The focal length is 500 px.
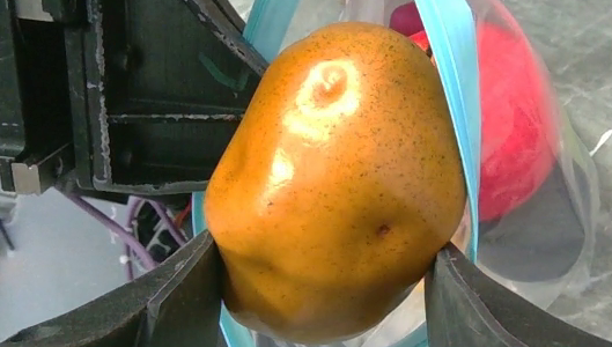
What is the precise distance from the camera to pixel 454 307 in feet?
0.314

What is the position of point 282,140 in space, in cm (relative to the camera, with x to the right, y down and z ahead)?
(-0.5, -0.7, 11.6)

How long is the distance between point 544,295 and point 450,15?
0.699 ft

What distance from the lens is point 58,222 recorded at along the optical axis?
0.627 metres

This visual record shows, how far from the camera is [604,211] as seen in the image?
277 millimetres

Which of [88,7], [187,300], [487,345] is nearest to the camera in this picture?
[487,345]

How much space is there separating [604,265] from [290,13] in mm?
230

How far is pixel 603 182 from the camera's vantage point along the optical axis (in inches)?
11.06

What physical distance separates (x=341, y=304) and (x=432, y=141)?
0.147ft

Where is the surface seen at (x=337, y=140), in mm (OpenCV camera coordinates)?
(7, -7, 112)

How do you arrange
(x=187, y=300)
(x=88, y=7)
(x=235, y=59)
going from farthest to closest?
(x=235, y=59), (x=88, y=7), (x=187, y=300)

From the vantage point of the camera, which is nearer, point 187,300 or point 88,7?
point 187,300

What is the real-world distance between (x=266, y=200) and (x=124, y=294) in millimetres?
36

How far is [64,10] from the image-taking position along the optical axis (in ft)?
0.421

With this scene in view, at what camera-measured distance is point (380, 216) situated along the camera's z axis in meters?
0.114

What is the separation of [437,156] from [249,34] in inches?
3.05

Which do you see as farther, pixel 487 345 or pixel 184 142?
pixel 184 142

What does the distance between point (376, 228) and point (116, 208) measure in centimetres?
49.5

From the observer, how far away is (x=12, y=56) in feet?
0.425

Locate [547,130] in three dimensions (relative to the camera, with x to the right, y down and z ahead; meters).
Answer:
(0.088, -0.016, 0.176)

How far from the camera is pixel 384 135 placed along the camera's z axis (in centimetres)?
11.1

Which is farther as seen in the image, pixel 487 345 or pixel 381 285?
pixel 381 285

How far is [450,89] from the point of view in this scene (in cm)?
11.3
